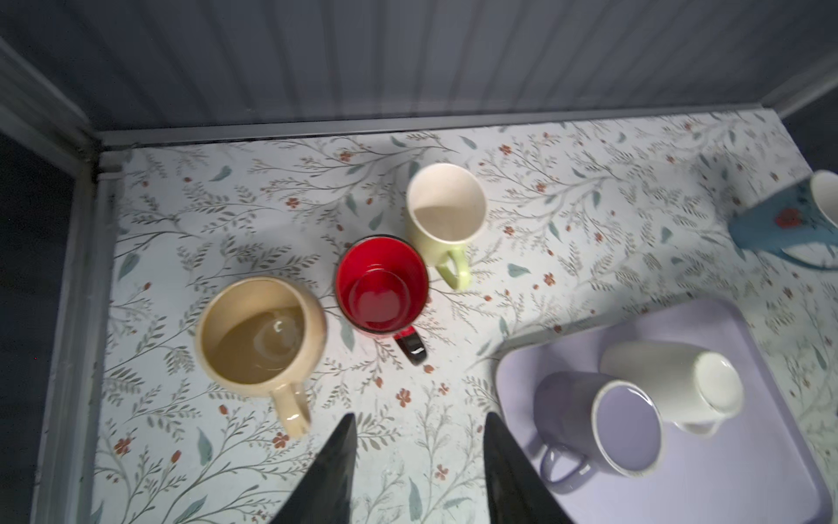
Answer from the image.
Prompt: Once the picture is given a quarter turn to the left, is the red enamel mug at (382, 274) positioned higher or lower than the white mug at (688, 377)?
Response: Lower

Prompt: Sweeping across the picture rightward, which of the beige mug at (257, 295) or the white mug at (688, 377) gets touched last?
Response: The white mug

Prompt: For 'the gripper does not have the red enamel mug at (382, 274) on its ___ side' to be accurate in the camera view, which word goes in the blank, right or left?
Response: Right

